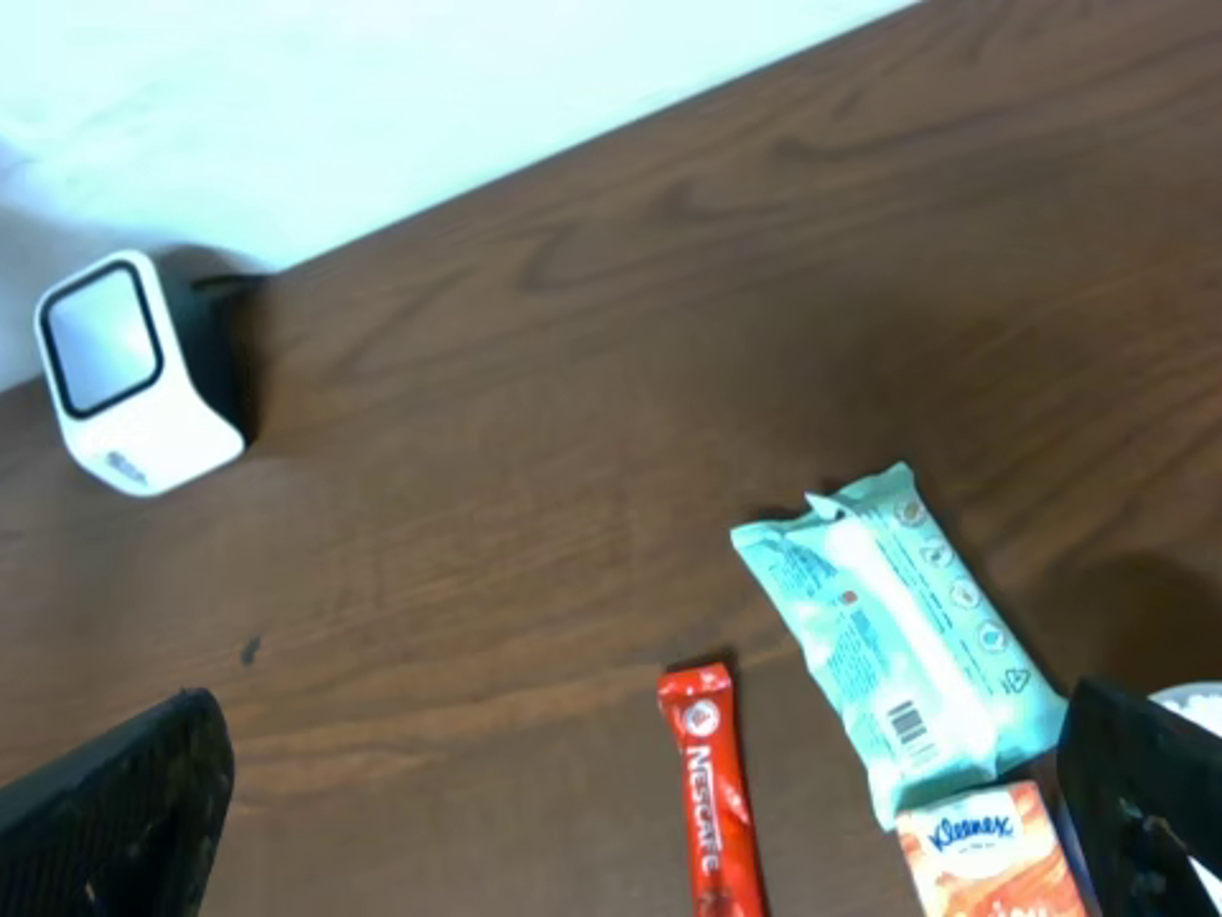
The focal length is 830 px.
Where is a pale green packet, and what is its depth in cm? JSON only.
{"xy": [950, 709], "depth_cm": 31.9}
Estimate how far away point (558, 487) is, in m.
0.436
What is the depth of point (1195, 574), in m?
0.329
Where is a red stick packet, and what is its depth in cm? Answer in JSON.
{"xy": [696, 689], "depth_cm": 36.5}
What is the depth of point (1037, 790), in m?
0.294
